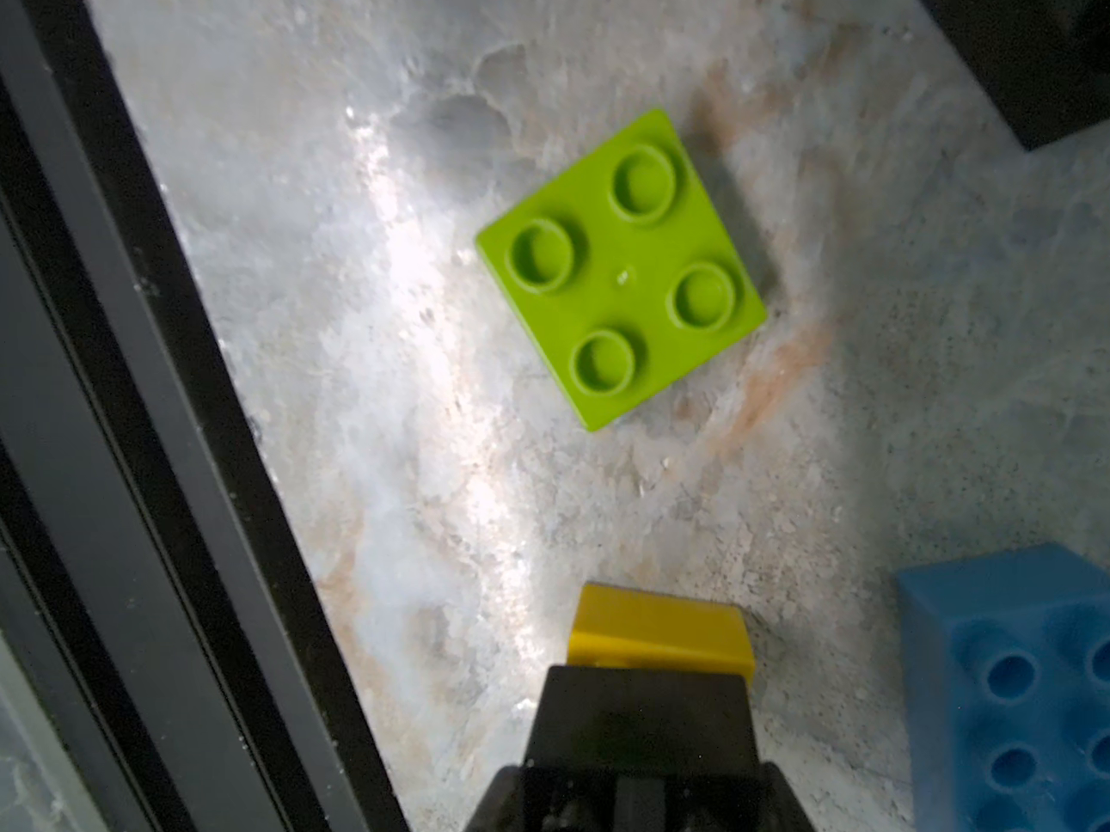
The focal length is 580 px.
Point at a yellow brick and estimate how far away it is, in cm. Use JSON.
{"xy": [659, 638], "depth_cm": 10.0}
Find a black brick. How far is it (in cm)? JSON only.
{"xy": [646, 724], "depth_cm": 8.5}
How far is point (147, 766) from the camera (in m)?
0.127
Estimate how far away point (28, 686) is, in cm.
12.0
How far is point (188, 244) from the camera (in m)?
0.098
